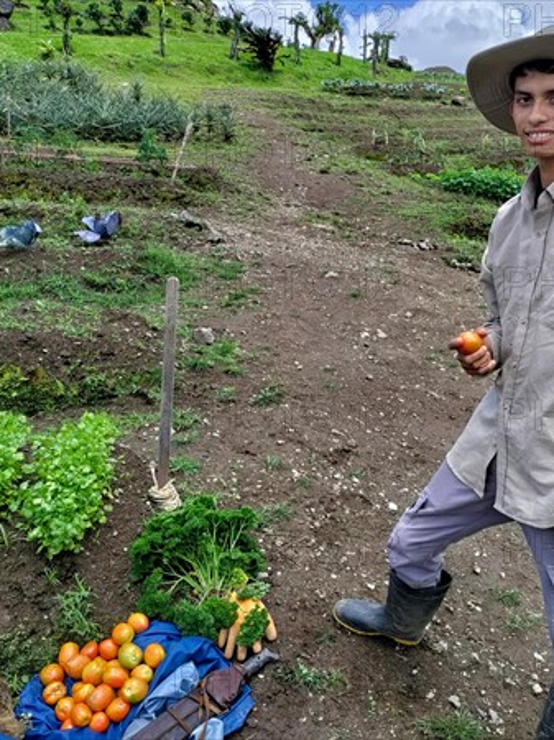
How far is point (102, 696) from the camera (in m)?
2.443
